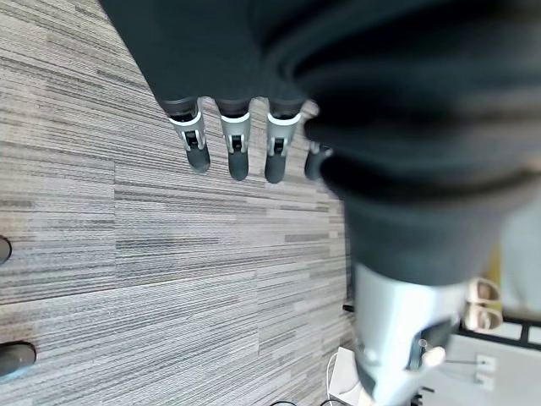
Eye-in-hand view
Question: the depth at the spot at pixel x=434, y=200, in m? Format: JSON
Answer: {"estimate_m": 0.054}

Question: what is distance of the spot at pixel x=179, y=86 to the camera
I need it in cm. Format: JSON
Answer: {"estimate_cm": 8.3}

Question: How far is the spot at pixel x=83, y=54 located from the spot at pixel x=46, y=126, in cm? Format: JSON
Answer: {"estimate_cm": 17.6}

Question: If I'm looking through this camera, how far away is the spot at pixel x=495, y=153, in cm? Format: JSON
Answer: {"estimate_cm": 4.7}

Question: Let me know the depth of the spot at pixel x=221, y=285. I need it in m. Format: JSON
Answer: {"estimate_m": 0.789}

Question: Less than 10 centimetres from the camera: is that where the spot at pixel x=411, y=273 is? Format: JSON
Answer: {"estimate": true}

